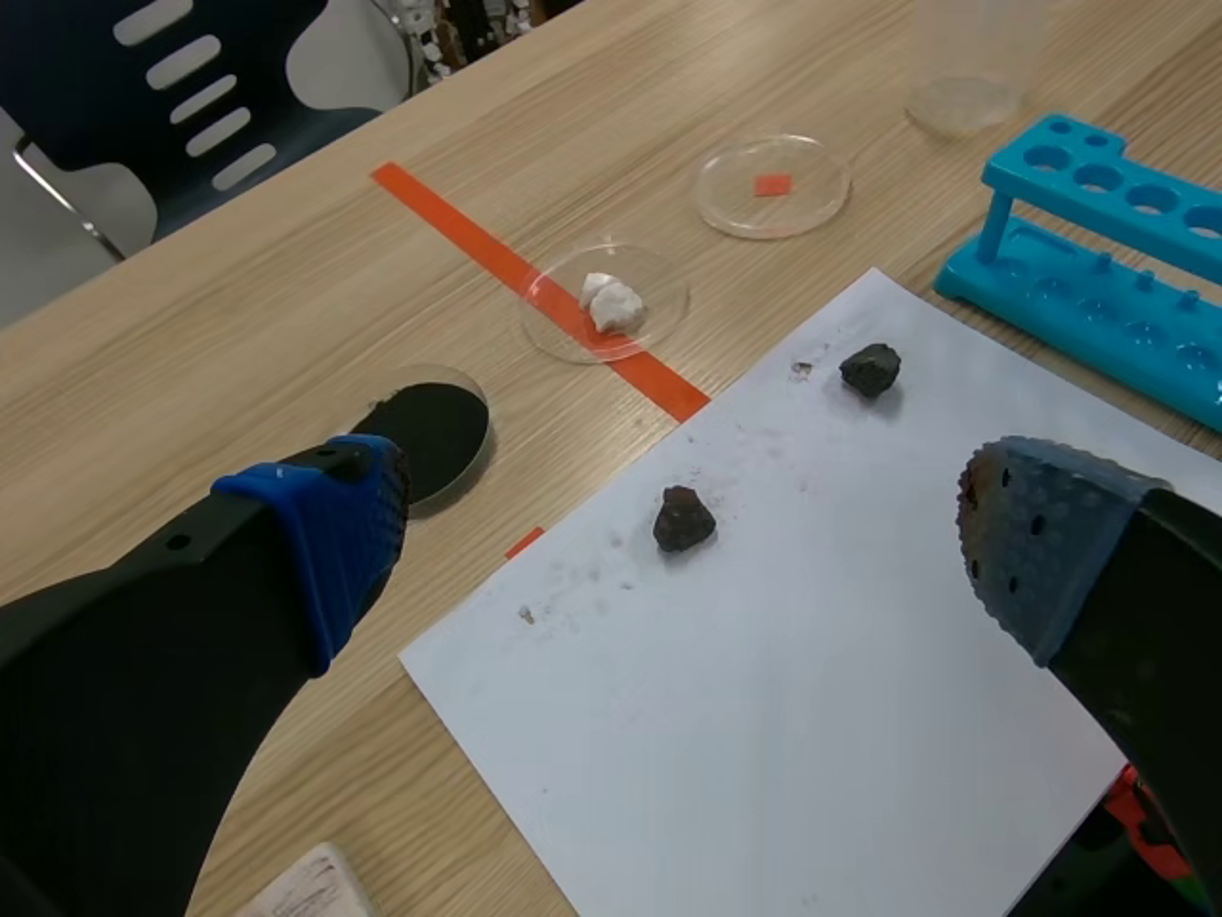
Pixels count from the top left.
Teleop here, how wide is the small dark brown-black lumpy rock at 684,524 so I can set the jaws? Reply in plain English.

A grasp on the small dark brown-black lumpy rock at 684,524 requires a jaw opening of about 2.3cm.

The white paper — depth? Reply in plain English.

By my estimate, the white paper is 27.4cm from the camera.

